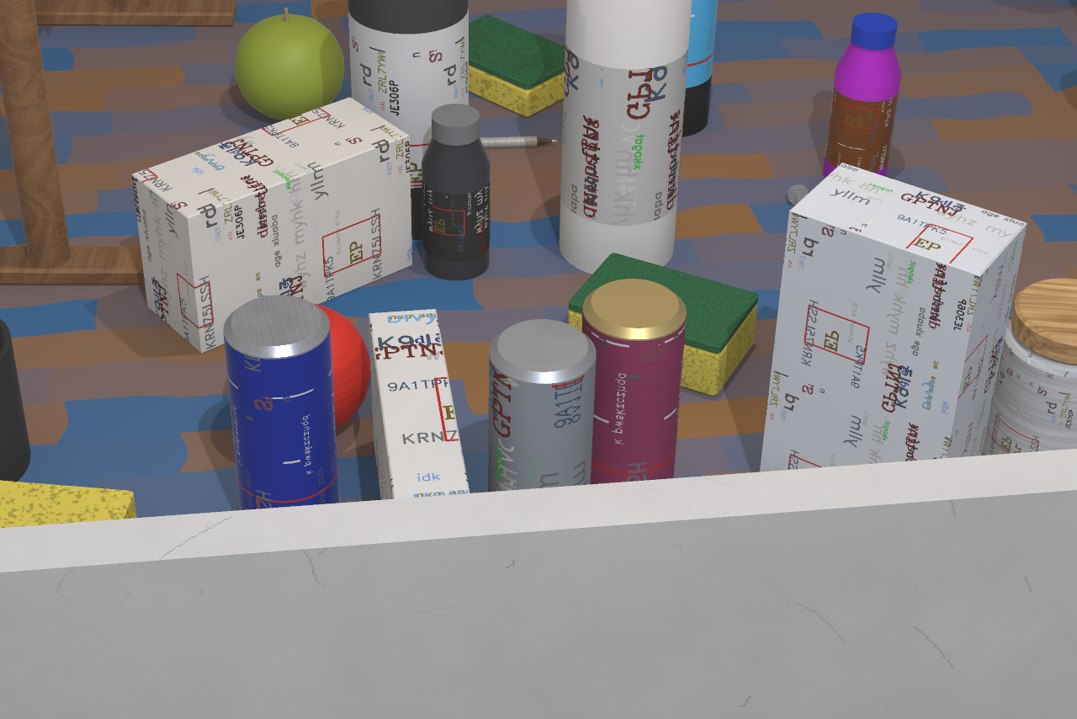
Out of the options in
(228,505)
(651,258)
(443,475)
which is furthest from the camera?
(651,258)

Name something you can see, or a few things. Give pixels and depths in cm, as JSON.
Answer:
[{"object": "sponge", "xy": [514, 66], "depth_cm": 140.7}]

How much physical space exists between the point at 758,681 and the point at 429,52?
65.1cm

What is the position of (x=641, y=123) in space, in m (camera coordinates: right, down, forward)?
(0.063, -0.145, 1.169)

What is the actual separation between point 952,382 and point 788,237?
0.109 meters

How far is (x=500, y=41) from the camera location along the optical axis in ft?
4.725

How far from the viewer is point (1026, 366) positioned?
3.268ft

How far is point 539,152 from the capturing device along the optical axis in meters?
1.364

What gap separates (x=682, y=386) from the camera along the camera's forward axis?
1.139 metres

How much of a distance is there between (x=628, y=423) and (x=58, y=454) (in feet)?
1.085

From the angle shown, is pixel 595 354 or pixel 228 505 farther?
pixel 228 505

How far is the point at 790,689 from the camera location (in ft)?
2.072

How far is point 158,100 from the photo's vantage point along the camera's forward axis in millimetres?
1415

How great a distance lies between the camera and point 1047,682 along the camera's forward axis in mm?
647

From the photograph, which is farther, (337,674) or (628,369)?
(628,369)

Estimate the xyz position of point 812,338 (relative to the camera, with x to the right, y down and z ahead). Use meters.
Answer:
(0.141, -0.011, 0.985)

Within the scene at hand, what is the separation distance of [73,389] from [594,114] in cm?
35.4

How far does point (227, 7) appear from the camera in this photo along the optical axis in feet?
4.979
